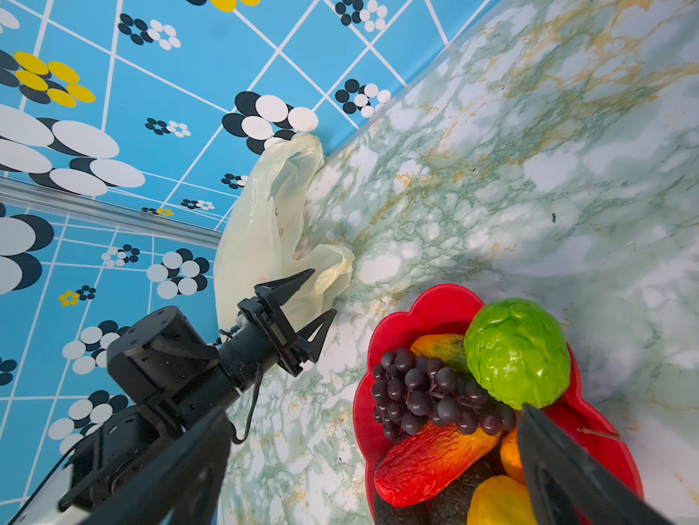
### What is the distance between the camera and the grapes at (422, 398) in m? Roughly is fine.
0.25

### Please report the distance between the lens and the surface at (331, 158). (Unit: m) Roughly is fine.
0.59

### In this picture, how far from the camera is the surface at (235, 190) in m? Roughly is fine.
0.74

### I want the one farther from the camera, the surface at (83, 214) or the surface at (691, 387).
surface at (83, 214)

